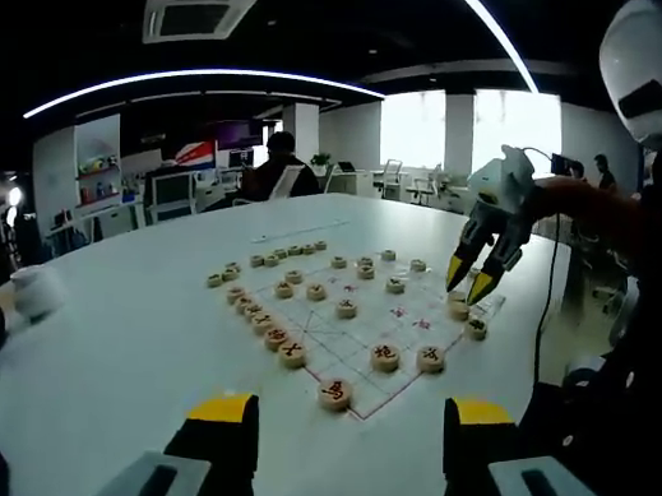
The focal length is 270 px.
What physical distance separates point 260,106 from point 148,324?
6.963 meters

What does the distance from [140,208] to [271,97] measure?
4222mm

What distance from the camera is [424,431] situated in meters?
0.151

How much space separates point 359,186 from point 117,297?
161.51 inches

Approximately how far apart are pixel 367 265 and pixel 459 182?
4.538 meters

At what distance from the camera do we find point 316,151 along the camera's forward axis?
20.815 feet

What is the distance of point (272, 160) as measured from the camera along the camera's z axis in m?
2.034

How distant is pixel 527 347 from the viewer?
223mm

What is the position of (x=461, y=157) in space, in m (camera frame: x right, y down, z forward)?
(2.279, -1.674, 4.214)

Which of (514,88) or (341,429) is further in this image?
(514,88)

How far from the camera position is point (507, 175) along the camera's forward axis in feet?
0.803

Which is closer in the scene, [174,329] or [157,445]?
[157,445]

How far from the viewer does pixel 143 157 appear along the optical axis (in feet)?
14.709

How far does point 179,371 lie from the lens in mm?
210

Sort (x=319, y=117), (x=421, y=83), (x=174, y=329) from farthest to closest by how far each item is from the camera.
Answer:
(x=319, y=117)
(x=421, y=83)
(x=174, y=329)

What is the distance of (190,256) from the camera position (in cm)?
52.4

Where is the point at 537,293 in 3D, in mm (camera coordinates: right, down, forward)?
(333, 65, 336)

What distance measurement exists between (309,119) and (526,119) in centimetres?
472.1

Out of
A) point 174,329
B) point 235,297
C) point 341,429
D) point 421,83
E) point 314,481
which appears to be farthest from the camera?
point 421,83

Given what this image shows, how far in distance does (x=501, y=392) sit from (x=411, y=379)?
86 millimetres

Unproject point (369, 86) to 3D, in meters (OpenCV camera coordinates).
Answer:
(0.726, -3.349, 4.758)

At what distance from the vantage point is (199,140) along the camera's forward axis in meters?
5.497

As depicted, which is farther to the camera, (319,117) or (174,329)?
(319,117)
